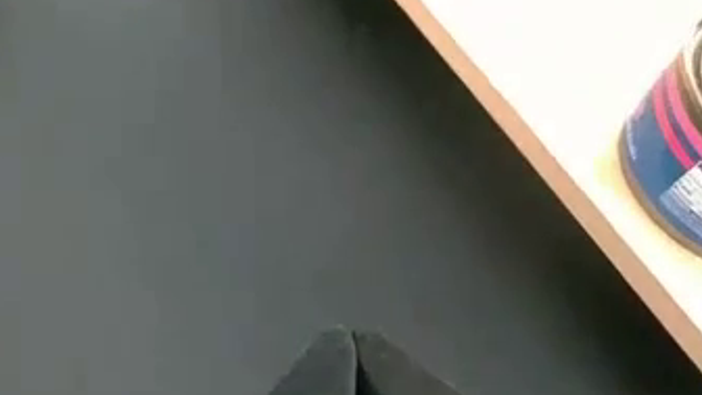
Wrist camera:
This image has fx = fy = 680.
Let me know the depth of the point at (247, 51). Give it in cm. 29.8 cm
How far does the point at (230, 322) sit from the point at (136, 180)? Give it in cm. 6.7 cm
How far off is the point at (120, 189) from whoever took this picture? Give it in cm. 24.5 cm
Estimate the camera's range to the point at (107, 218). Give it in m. 0.237 m
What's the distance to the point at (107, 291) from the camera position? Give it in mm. 221 mm
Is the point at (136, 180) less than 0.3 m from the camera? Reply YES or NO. YES
